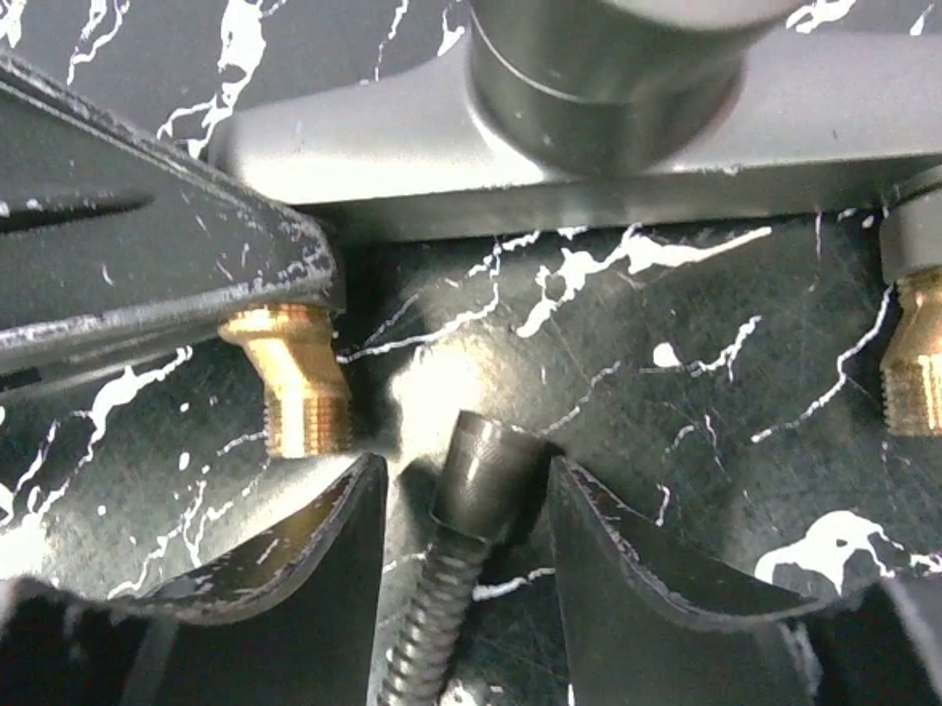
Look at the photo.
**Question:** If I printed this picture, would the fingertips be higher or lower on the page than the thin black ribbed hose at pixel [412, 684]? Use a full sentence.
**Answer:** In the picture, the fingertips appear higher than the thin black ribbed hose at pixel [412, 684].

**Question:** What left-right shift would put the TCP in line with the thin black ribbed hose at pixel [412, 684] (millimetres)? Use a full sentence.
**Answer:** To be in line with the thin black ribbed hose at pixel [412, 684], the fingertips should slide 12 mm left.

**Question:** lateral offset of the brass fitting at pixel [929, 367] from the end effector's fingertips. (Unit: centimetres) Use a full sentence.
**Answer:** For the fingers to line up with the brass fitting at pixel [929, 367], the hand should shift 8.7 cm right.

